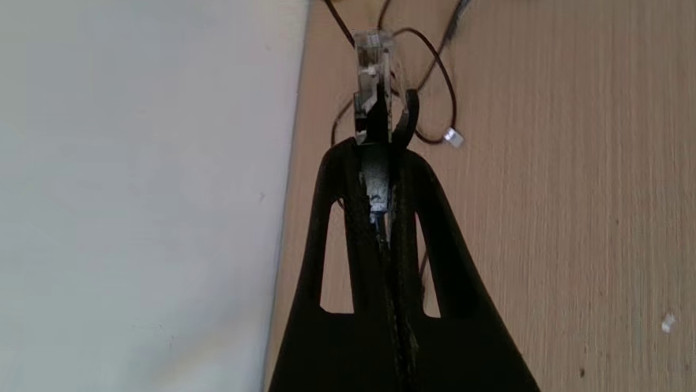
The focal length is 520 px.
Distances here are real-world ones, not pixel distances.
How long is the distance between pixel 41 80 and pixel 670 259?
0.488 metres

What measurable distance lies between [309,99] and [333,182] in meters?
0.496

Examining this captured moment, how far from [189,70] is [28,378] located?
1.014 feet

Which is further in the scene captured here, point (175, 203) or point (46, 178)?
point (175, 203)

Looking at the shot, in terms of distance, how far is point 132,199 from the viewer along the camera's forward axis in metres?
0.472

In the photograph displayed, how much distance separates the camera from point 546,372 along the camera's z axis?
37.0cm

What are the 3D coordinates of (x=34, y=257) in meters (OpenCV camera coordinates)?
(-0.256, 0.050, 0.413)

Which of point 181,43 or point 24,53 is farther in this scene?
point 181,43

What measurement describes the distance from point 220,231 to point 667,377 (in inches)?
15.56

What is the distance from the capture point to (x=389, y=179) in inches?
4.50

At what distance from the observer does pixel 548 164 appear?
397mm

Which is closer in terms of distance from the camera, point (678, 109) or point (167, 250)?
point (678, 109)

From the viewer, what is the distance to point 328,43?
0.595 m

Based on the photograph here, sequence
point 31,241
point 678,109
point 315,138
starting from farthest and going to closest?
1. point 315,138
2. point 31,241
3. point 678,109

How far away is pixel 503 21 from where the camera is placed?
0.445 metres

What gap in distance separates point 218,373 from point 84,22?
0.358 m

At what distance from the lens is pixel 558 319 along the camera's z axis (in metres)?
0.371

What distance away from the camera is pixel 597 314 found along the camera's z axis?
35.6 cm

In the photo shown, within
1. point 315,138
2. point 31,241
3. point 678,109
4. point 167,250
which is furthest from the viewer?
point 315,138

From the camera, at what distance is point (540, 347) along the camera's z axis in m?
0.376

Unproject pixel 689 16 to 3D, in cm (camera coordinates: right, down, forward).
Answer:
(22.7, -12.0, 35.0)

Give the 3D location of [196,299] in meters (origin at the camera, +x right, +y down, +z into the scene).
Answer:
(-0.151, 0.102, 0.511)

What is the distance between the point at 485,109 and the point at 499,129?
2.4 cm
